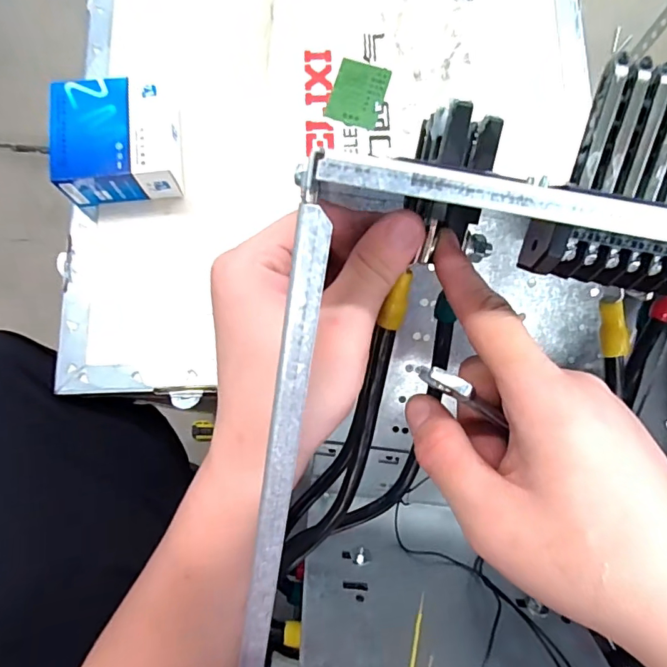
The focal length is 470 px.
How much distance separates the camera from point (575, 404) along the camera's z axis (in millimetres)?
176

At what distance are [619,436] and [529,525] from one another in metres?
0.048

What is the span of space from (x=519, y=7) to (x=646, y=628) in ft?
1.546

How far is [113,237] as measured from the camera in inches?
14.94

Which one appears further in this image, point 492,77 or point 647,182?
point 492,77

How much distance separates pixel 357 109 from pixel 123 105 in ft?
0.601

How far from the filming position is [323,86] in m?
0.409

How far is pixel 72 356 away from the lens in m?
0.364

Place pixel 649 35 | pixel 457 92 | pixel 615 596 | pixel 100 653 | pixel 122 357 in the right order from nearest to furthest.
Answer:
pixel 615 596 < pixel 100 653 < pixel 122 357 < pixel 457 92 < pixel 649 35

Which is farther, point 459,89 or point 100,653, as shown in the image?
point 459,89

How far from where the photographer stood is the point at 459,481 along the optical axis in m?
0.190

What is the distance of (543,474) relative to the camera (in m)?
0.173

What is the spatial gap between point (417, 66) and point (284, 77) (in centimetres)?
11.5

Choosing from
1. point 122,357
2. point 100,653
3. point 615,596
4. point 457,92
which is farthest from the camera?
point 457,92

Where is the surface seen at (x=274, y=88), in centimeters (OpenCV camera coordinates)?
(-5.0, -20.6, 40.7)

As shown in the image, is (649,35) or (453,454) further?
(649,35)

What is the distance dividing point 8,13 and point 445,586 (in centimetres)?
128.5

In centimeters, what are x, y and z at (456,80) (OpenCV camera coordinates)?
(10.5, -21.5, 41.1)

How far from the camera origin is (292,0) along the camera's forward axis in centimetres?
42.6

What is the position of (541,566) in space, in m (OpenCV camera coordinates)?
(0.076, 0.086, 0.172)

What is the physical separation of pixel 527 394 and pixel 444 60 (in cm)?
35.0

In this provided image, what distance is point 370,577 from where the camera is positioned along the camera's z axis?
0.974 ft

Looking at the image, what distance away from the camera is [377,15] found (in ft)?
1.389
